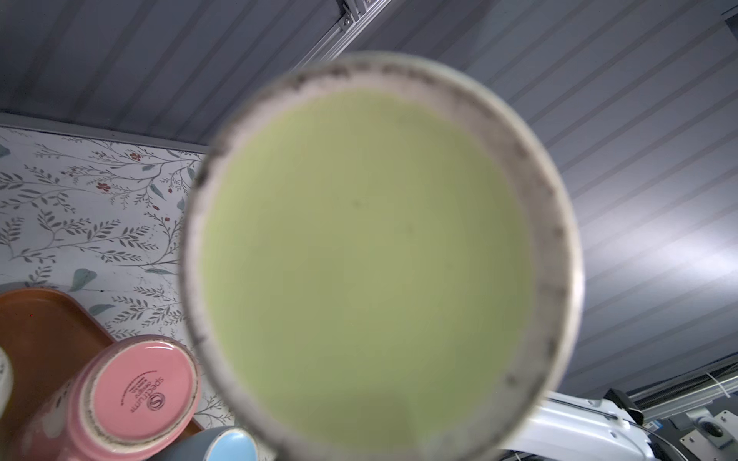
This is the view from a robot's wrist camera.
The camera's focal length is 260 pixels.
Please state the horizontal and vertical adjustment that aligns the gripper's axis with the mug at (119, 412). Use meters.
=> left by 0.180 m, down by 0.105 m
